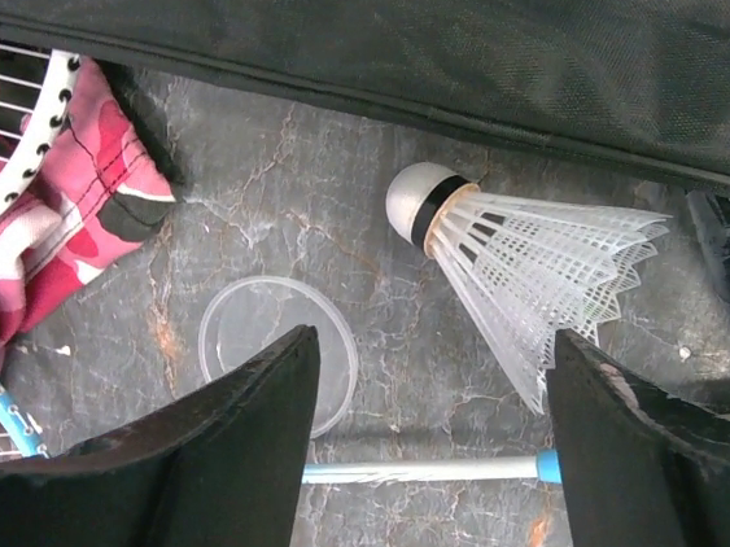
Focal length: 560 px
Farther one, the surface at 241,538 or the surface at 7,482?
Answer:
surface at 241,538
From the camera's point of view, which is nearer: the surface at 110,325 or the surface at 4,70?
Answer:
surface at 4,70
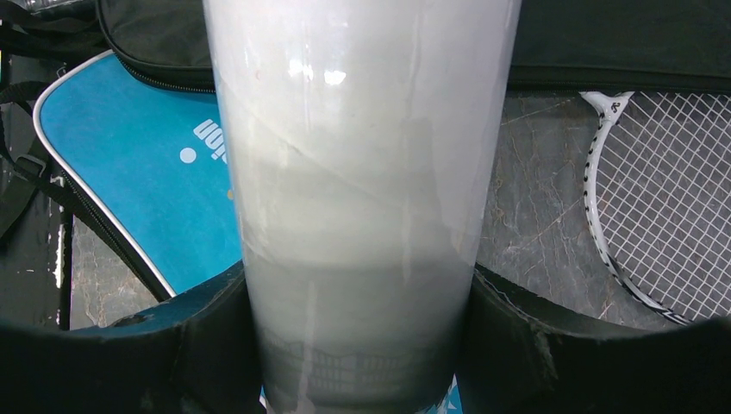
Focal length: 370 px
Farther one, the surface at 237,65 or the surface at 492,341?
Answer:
surface at 492,341
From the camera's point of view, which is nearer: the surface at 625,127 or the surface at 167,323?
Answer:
surface at 167,323
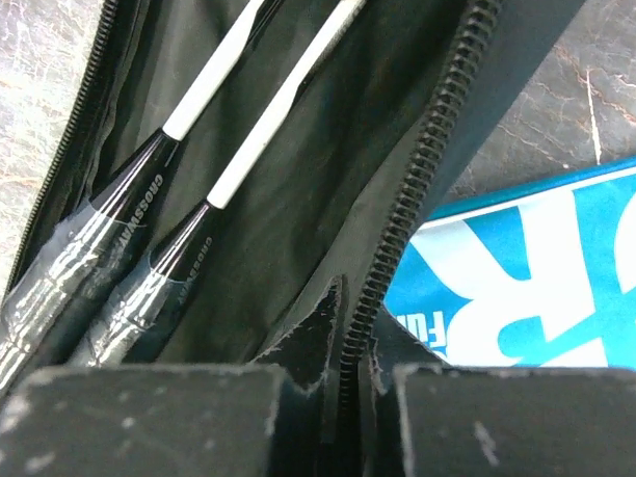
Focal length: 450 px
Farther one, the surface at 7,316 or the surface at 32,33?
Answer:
surface at 32,33
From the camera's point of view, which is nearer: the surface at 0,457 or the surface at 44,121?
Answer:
surface at 0,457
